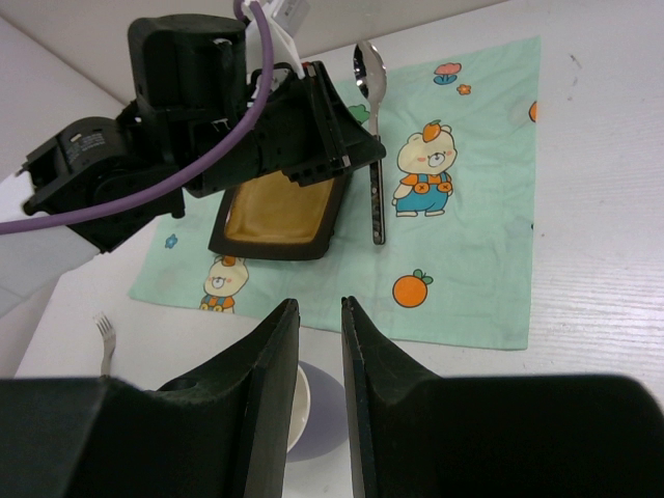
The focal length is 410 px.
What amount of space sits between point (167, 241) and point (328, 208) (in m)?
0.304

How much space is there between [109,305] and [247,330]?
0.987 feet

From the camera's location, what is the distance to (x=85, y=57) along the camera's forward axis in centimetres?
77.8

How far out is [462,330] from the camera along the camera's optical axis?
1.217 feet

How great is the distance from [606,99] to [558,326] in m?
0.230

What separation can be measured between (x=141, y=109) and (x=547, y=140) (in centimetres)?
36.5

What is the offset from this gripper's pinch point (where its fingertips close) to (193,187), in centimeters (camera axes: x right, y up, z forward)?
(-9.8, 6.7, 15.1)

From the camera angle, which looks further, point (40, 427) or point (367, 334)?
point (367, 334)

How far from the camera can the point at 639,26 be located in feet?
1.330

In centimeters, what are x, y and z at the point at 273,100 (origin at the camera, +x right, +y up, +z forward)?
(-5.0, 12.7, 34.1)

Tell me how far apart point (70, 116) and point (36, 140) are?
8.3 cm

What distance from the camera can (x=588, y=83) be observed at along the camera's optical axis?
0.407m

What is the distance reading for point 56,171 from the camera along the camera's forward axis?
258 mm

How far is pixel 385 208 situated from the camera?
1.513 feet

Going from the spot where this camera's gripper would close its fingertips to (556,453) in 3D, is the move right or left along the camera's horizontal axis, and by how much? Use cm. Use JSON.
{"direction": "right", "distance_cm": 2.2}

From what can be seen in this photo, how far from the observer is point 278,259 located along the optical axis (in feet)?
1.601

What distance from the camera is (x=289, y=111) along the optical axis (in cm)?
33.1

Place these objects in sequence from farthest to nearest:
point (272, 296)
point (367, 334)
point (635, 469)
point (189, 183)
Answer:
point (272, 296) → point (189, 183) → point (367, 334) → point (635, 469)

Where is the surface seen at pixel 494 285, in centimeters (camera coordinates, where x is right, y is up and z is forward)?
(14.6, -3.1, 37.2)

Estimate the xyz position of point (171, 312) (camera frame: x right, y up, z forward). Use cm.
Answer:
(-22.8, -8.5, 57.3)

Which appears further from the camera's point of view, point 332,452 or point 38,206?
point 332,452

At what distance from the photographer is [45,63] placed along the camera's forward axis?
76.5cm

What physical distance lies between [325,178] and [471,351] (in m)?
0.200

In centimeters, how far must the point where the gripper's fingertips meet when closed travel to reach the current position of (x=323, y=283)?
31.6

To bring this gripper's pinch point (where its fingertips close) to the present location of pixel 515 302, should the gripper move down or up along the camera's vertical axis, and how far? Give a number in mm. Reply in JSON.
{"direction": "down", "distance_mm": 25}

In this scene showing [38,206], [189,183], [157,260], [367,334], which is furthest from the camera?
[157,260]

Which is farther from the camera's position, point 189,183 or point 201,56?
point 189,183
